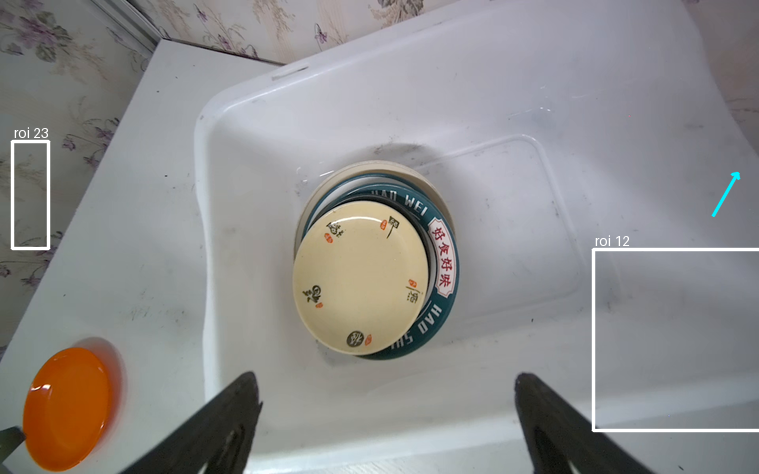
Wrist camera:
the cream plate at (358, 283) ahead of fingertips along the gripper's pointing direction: 187 mm
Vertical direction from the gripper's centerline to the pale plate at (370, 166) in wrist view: up
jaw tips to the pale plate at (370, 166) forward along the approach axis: 262 mm
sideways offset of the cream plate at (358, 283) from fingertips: left by 25 mm
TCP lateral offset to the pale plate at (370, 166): left by 13 mm
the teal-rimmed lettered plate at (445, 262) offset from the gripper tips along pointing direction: 171 mm
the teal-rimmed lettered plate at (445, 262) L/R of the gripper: right
